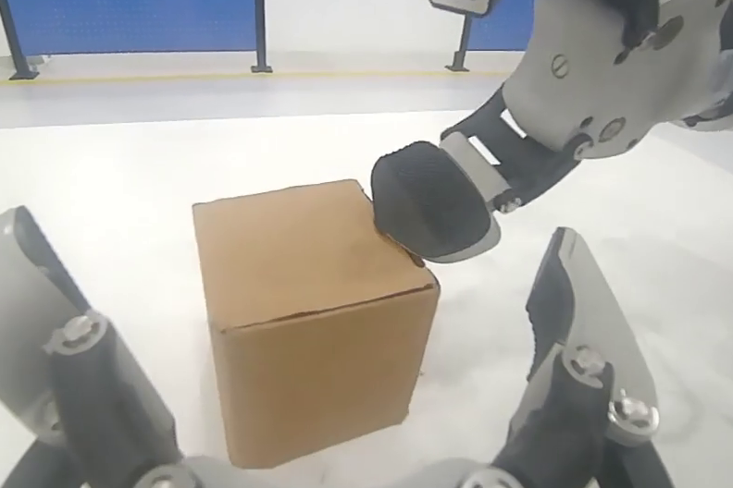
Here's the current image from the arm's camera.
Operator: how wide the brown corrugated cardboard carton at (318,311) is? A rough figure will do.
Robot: 8 cm.
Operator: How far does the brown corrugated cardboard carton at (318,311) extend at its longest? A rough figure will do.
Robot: 11 cm.
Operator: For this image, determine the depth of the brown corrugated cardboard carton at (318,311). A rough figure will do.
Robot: 14 cm.
